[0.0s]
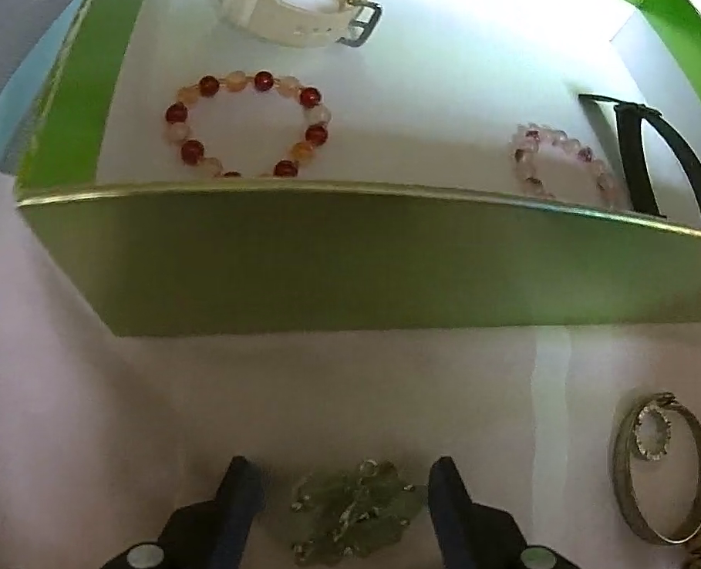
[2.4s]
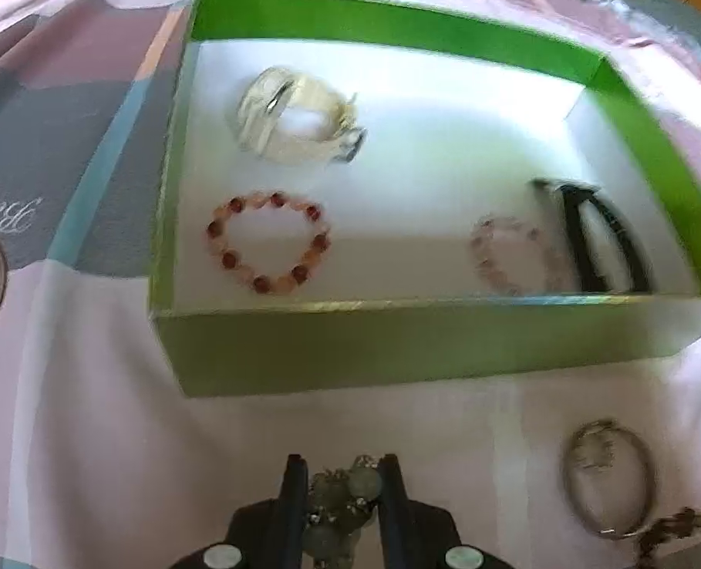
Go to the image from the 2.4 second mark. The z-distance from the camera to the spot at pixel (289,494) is 95 millimetres.
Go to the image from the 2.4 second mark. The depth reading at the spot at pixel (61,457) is 152 millimetres.
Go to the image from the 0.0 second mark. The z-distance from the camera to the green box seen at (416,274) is 103 millimetres.
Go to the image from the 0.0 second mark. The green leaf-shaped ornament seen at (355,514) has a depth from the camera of 115 millimetres.
